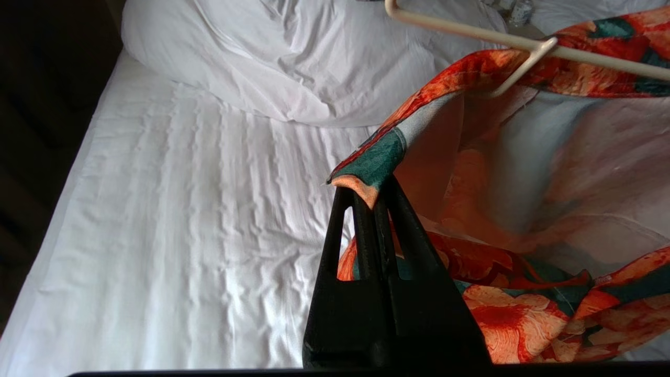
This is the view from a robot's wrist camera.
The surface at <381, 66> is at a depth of 81.4 cm.
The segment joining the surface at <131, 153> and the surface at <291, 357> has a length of 60.0 cm.
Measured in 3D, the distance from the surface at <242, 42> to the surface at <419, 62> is 43.9 cm.
